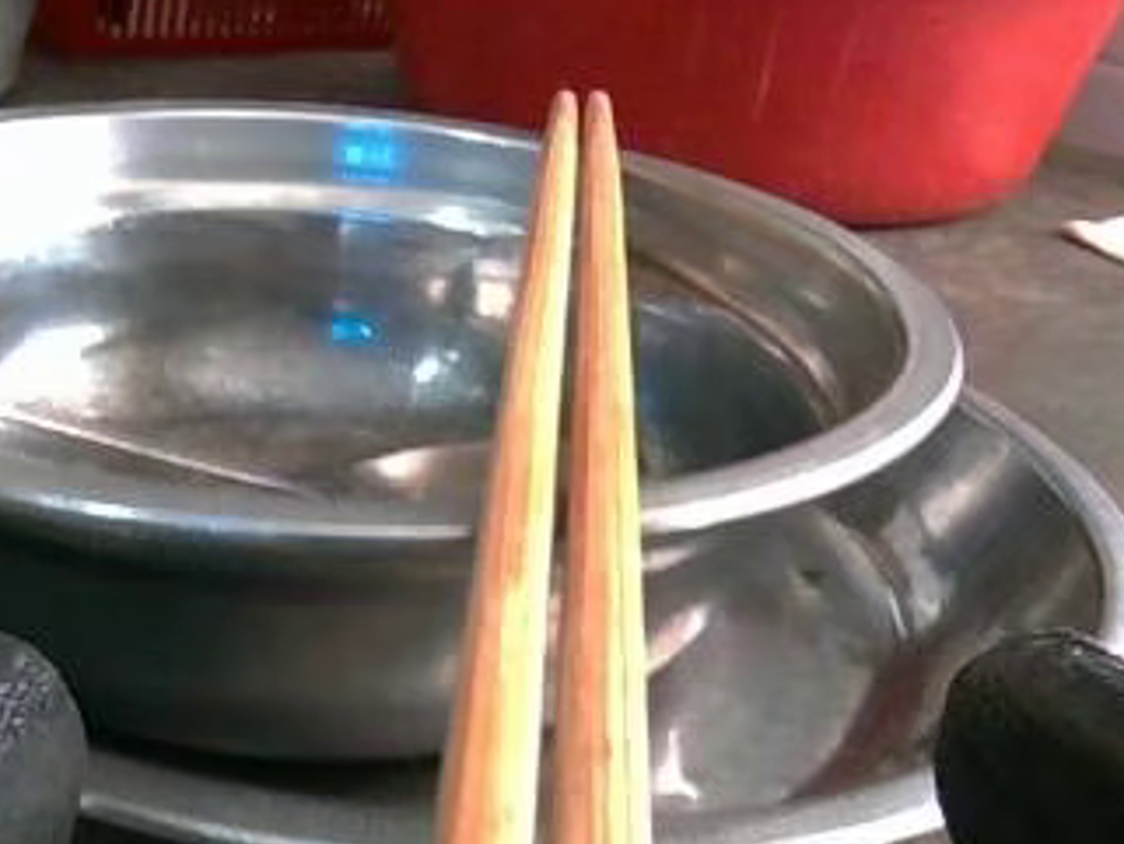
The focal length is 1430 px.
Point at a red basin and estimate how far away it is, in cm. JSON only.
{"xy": [810, 15], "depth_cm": 36.9}
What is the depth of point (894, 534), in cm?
20.4
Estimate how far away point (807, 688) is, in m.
0.186
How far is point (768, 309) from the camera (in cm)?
20.7
